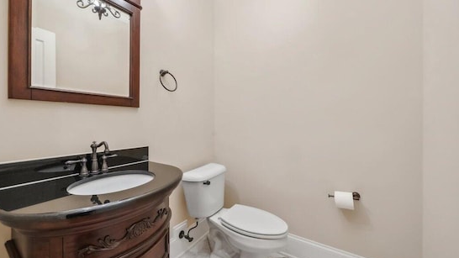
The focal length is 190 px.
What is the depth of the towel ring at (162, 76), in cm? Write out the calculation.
Edges: (159, 71), (177, 89)
Physical size ≈ 19.3 cm
Size in pixels = √((177 − 159)² + (89 − 71)²) = 25 px
Distance from the camera = focal length × physical size / size in pixels = 190 × 19.3 / 25 = 146.7 cm
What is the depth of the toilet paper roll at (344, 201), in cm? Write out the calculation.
Edges: (334, 200), (354, 200)
Physical size ≈ 14.0 cm
Size in pixels = 354 − 334 = 20 px
Distance from the camera = focal length × physical size / size in pixels = 190 × 14.0 / 20 = 133.0 cm
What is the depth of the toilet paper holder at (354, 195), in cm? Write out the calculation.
Edges: (328, 194), (360, 197)
Physical size ≈ 22.6 cm
Size in pixels = √((360 − 328)² + (197 − 194)²) = 32 px
Distance from the camera = focal length × physical size / size in pixels = 190 × 22.6 / 32 = 134.2 cm
